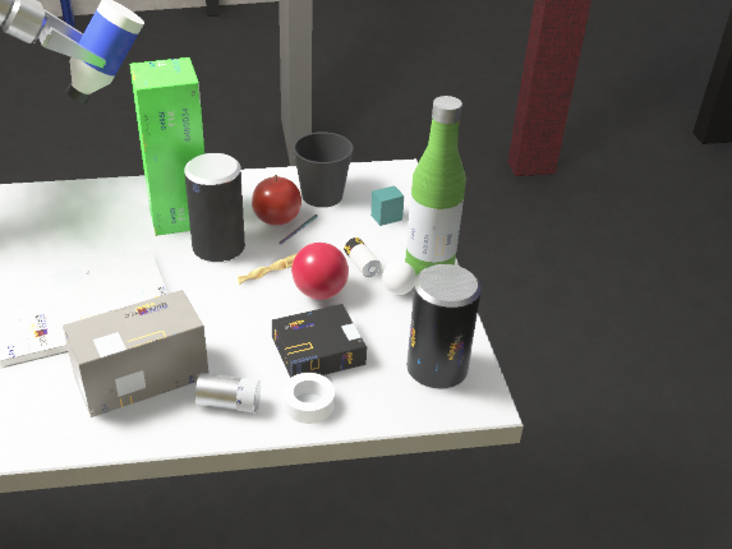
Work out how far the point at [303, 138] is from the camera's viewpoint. 119.4 cm
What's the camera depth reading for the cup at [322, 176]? 116.1 cm
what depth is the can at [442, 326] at 88.9 cm
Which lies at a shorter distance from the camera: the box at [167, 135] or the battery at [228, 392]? the battery
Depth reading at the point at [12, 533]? 167.2 cm
